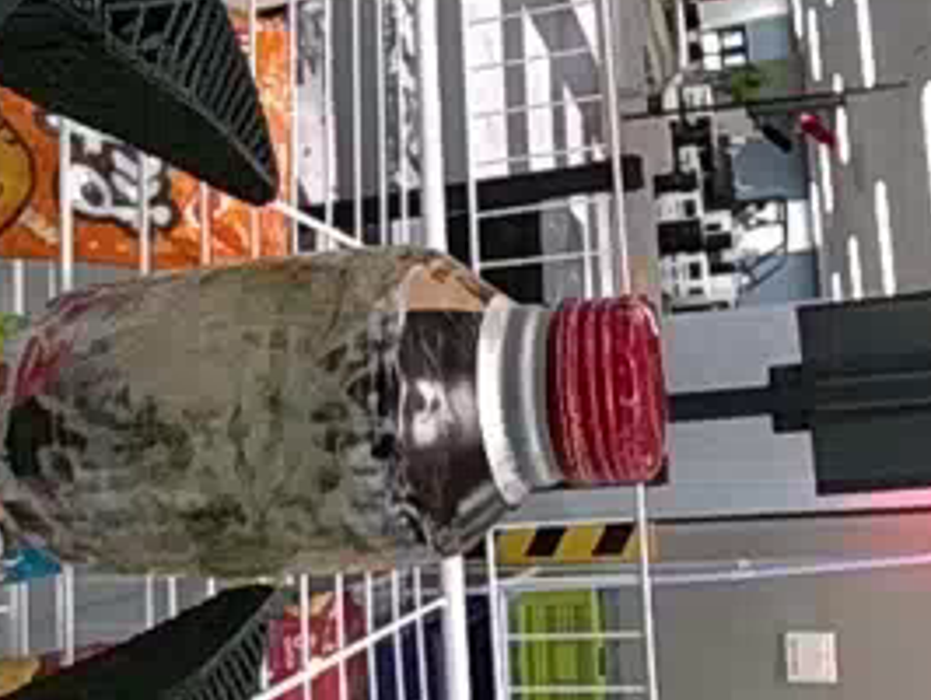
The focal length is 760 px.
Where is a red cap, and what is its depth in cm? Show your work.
Location: (607, 393)
Opposite edges: (609, 302), (609, 484)
Apparent span = 484 - 302 = 182 px
Actual span ≈ 3.5 cm
Distance from the camera = focal length · actual span / apparent span = 760 · 3.5 / 182 = 14.6 cm
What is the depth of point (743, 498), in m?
1.93
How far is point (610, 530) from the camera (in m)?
2.01
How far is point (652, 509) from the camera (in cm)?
197.7
